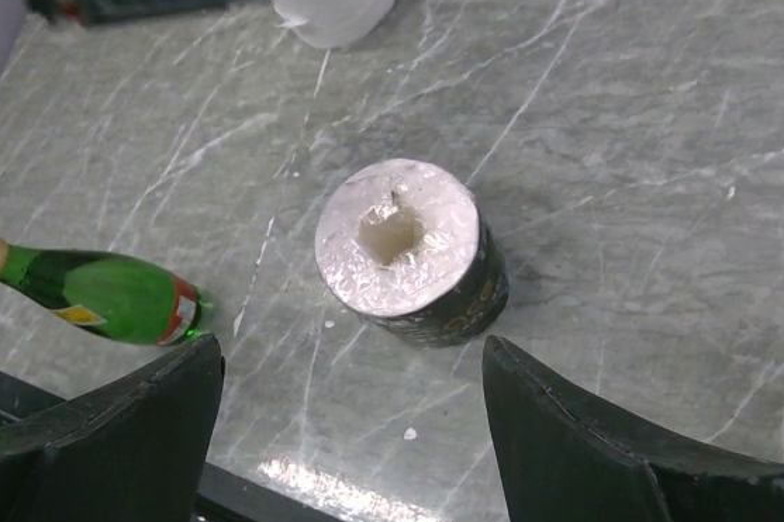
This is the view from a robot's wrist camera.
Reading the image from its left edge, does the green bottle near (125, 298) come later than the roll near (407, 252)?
no
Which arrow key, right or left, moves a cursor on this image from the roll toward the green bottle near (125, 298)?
left
